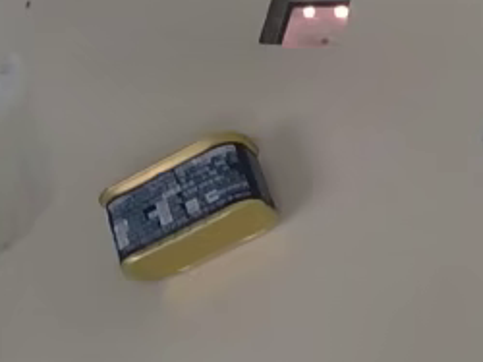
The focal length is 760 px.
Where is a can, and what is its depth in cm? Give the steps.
Position in the image: (199, 202)
Endpoints: (114, 243), (261, 171)
Size in pixels = √((261 - 114)² + (243 - 171)²) = 164 px
Physical size ≈ 9.7 cm
Distance from the camera = focal length × physical size / size in pixels = 760 × 9.7 / 164 = 45.0 cm
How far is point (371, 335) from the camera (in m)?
0.424
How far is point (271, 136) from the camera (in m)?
0.499
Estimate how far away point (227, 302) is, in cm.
46.1
